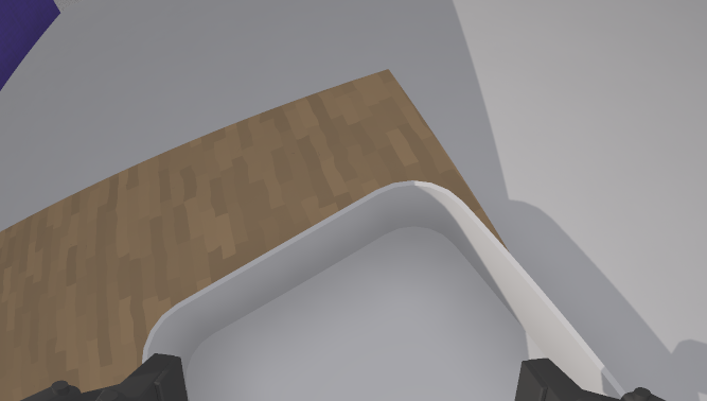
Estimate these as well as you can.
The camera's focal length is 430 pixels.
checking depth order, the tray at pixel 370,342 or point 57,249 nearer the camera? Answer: The tray at pixel 370,342
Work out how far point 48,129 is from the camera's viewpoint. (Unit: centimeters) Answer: 33.2 cm
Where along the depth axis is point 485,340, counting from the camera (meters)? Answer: 0.177 m
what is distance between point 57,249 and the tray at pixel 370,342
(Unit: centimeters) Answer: 22.3 cm
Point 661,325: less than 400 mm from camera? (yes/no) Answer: Yes
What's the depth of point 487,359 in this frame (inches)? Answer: 6.8 in
